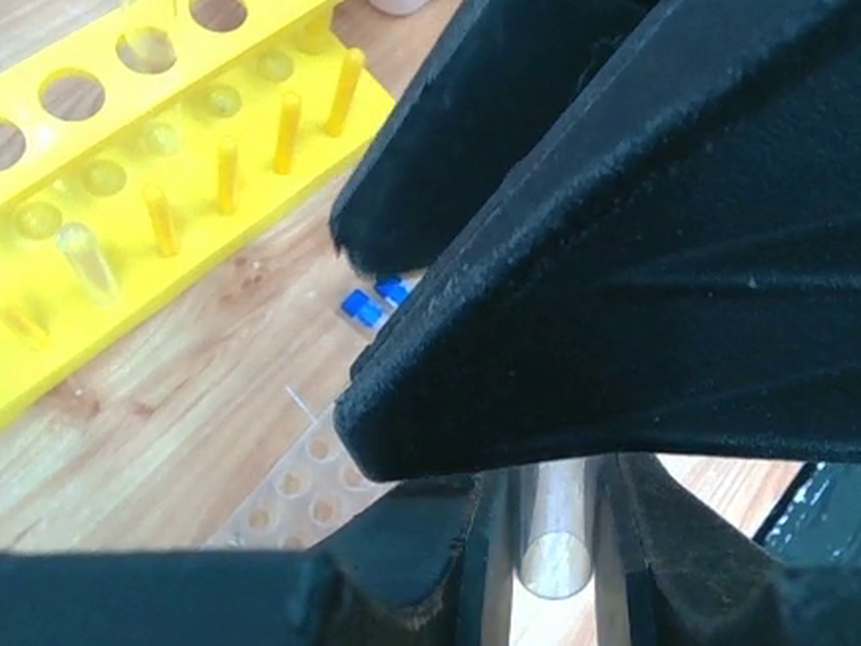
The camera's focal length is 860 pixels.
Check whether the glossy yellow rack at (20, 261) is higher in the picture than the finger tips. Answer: Yes
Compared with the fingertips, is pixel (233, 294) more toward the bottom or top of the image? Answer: Top
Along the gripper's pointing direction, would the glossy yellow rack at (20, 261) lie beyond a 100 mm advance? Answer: Yes
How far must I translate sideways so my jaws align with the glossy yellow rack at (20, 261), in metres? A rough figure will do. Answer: 0.23 m to the left
